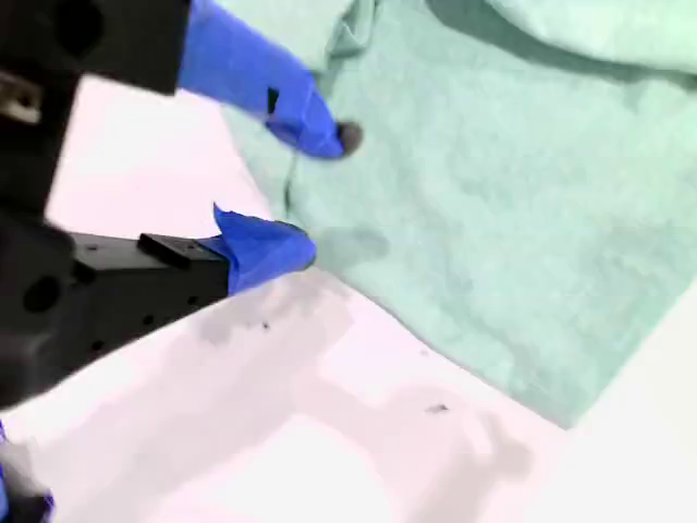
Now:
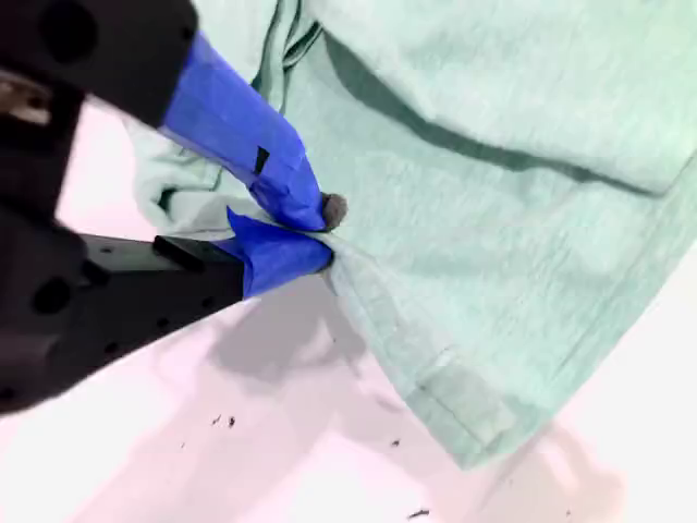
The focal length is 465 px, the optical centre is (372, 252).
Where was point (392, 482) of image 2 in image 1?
[416, 426]
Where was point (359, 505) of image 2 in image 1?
[380, 446]
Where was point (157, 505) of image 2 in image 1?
[164, 438]
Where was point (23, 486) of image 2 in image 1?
[12, 415]
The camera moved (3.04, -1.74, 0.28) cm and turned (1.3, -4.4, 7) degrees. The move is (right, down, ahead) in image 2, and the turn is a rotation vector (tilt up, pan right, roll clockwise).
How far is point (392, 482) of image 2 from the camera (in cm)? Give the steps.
Match in image 1: (416, 426)
Lens distortion: too large to triangulate
Depth by eye ≈ 16.4 cm
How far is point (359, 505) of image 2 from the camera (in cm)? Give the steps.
Match in image 1: (380, 446)
Lens distortion: too large to triangulate
Depth by eye ≈ 16.7 cm
